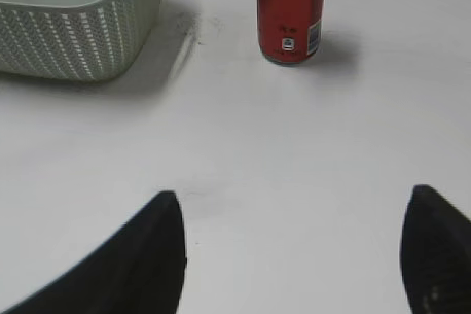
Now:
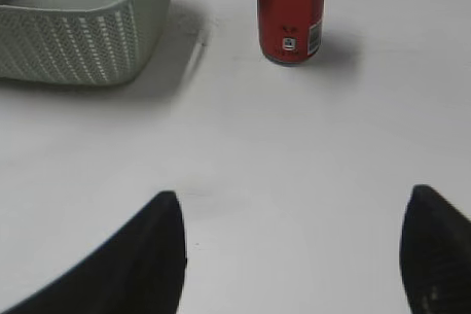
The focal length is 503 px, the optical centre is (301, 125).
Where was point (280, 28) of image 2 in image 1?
[279, 28]
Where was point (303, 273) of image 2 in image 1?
[303, 272]
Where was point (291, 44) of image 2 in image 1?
[290, 44]
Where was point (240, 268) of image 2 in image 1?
[239, 267]
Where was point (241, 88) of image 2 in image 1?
[240, 87]
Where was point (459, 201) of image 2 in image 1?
[458, 200]
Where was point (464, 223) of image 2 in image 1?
on the gripper
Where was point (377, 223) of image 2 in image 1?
[377, 223]
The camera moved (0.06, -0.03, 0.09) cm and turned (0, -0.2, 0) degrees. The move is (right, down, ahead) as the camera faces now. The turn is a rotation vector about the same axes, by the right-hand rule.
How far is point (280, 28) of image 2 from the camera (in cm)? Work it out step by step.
Match in image 1: (279, 28)
Lens distortion: small
With the camera's turn undone = (279, 28) rotated by (0, 0.2, 0) degrees = (281, 28)
Shift in x = 281 - 280 = 1 px, too small to triangulate
Estimated depth ≈ 40.0 cm
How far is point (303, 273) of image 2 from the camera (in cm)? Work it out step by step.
Match in image 1: (303, 272)
Lens distortion: small
With the camera's turn undone = (303, 272) rotated by (0, 0.2, 0) degrees = (305, 272)
Shift in x = 305 - 303 = 2 px, too small to triangulate
Estimated depth ≈ 31.9 cm
